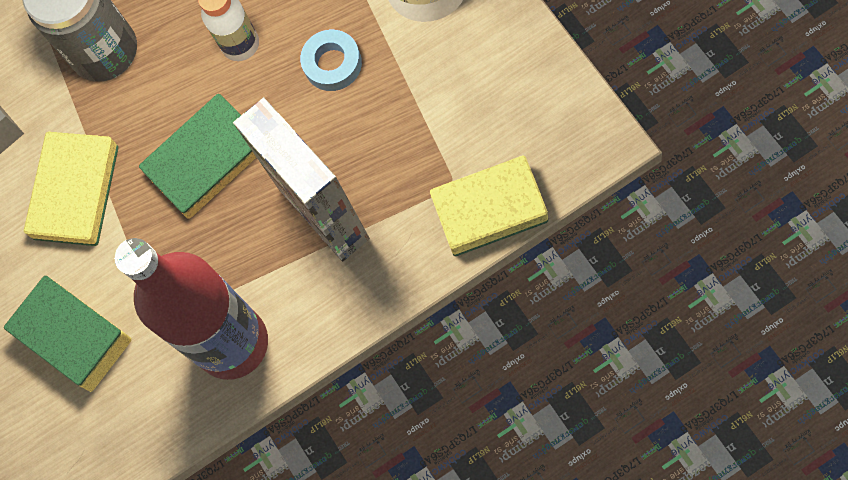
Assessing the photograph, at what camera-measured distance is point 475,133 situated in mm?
1427

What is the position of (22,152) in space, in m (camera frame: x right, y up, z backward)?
(-0.425, 0.093, -1.486)

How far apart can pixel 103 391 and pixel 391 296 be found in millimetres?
302

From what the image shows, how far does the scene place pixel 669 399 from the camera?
87.03 inches

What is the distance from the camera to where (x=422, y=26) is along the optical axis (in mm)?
1470

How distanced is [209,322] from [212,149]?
0.273m

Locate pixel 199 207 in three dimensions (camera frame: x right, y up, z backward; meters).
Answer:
(-0.229, 0.033, -1.434)

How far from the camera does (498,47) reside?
57.17 inches

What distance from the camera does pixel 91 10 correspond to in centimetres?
138.3

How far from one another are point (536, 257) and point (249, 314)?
1.044 metres

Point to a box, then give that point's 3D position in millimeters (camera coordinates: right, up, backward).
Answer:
[302,178], at (-107, 54, -1236)

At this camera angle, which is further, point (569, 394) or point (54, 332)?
point (569, 394)

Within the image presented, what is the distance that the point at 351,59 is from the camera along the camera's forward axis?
4.750ft

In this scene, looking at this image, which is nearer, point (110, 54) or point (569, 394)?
point (110, 54)

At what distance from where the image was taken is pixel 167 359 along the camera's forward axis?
139.8 cm

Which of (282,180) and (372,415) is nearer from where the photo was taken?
(282,180)

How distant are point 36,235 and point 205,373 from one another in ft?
0.754

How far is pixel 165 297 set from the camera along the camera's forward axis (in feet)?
3.831
